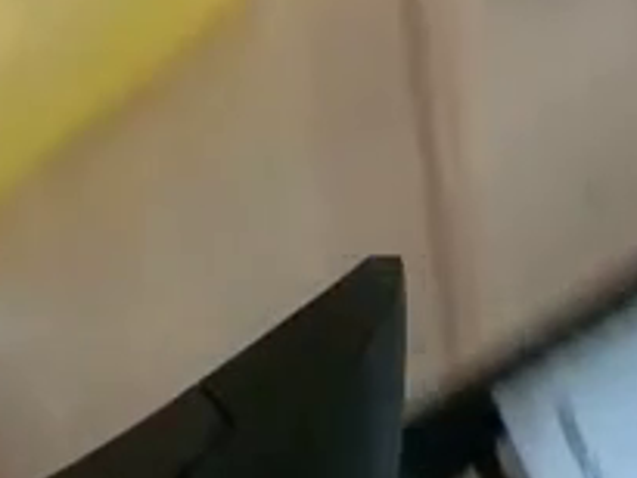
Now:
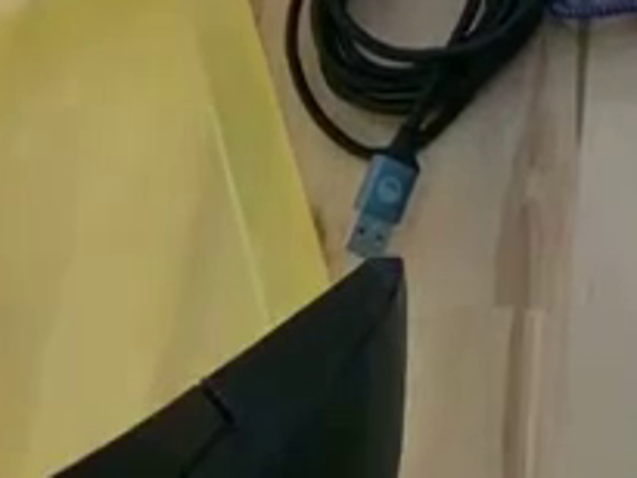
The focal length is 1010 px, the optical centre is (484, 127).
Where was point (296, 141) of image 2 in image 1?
out of view
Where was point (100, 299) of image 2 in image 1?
out of view
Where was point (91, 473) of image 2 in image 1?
on the gripper
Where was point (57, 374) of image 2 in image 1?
out of view
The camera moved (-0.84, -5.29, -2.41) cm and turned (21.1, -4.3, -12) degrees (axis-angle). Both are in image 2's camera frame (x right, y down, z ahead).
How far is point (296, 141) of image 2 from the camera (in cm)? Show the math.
Match in image 1: out of view, so can't triangulate
Depth ≈ 33.8 cm
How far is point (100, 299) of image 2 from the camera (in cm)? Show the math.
Match in image 1: out of view, so can't triangulate
Depth ≈ 33.6 cm
